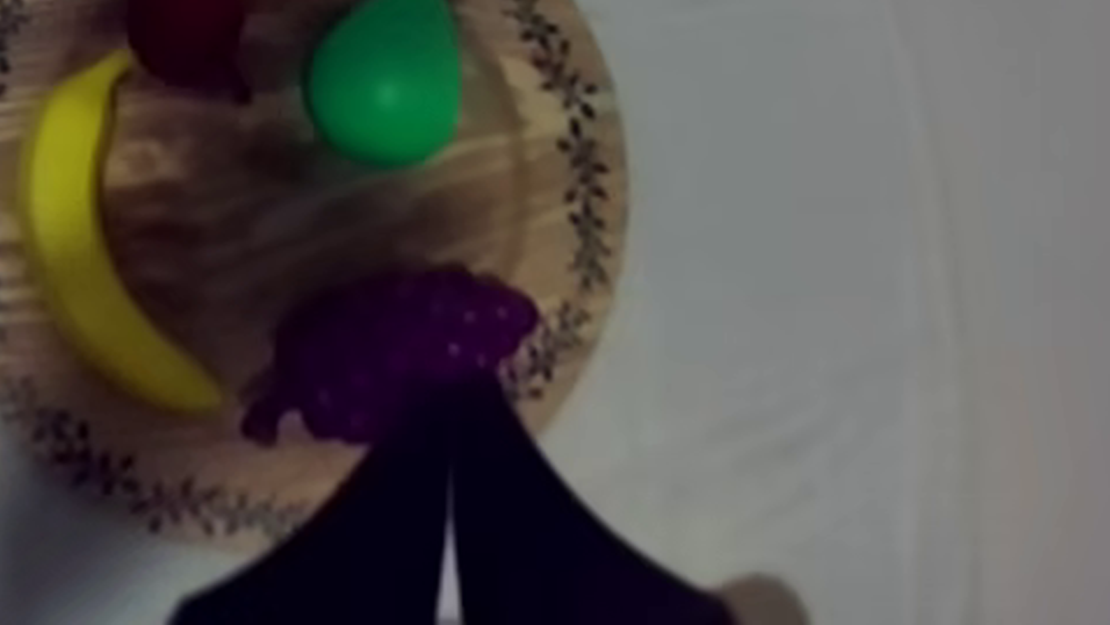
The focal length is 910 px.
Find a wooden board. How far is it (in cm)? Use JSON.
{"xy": [265, 205], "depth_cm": 36.8}
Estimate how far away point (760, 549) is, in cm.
45.9
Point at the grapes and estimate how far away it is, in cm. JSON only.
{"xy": [377, 354], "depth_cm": 33.4}
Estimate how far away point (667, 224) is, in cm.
43.6
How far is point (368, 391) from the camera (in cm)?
33.2
